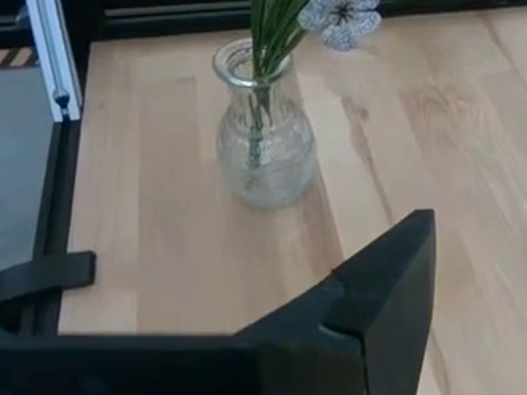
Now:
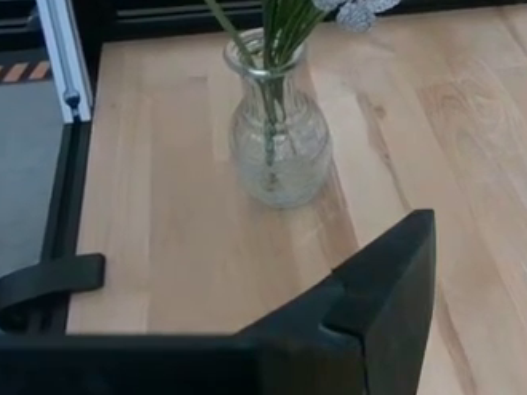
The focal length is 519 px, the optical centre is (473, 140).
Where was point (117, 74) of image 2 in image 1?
[105, 74]
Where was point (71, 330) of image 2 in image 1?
[63, 326]
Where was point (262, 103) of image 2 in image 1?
[249, 109]
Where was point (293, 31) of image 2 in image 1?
[279, 44]
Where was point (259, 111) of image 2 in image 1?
[246, 117]
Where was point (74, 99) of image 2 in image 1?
[63, 99]
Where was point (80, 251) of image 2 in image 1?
[71, 249]
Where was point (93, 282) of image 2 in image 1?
[84, 279]
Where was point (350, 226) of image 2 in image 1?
[333, 227]
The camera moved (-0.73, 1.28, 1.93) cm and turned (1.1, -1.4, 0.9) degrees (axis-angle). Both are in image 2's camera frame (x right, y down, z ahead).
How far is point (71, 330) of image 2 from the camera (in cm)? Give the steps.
Same point in image 1: (63, 326)
Lens distortion: too large to triangulate
Estimated depth ≈ 31.7 cm
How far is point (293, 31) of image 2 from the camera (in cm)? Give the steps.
Same point in image 1: (279, 44)
Lens distortion: small
Without the rotation = (279, 44) rotated by (-1.1, 1.4, -0.9) degrees = (293, 58)
Shift in y = 58 − 31 = 27 px
Pixels from centre = 58 − 140 = -82 px
Depth = (focal length × move down − pixels from centre × move ahead) / shift = (519 × 1.28 − (-82) × 1.93) / 27 = (664.32 − (-158.26)) / 27 = 822.58 / 27 = 30.5 cm
